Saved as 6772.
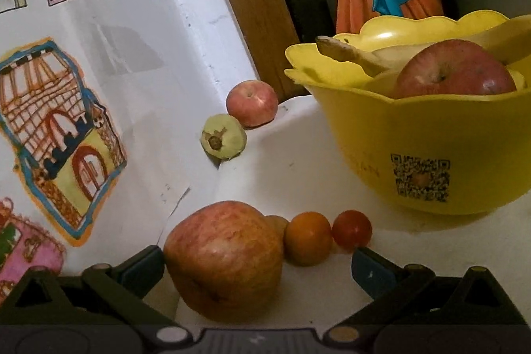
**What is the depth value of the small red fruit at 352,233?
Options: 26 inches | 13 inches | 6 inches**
6 inches

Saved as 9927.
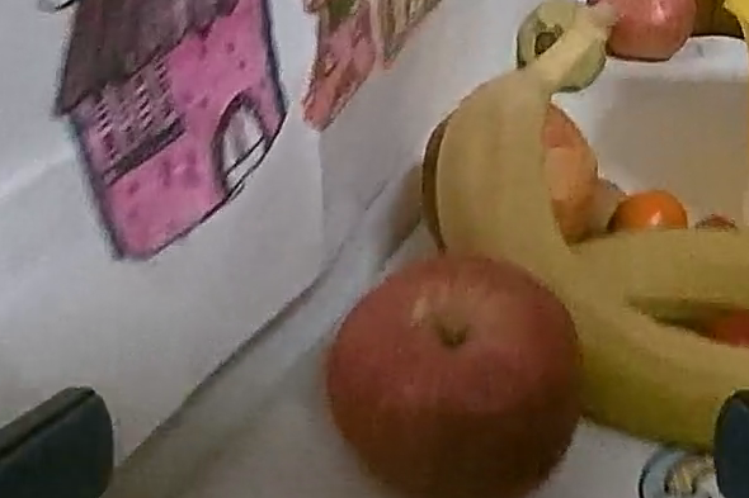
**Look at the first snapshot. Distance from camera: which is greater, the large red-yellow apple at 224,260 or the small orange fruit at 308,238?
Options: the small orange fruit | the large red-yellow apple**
the small orange fruit

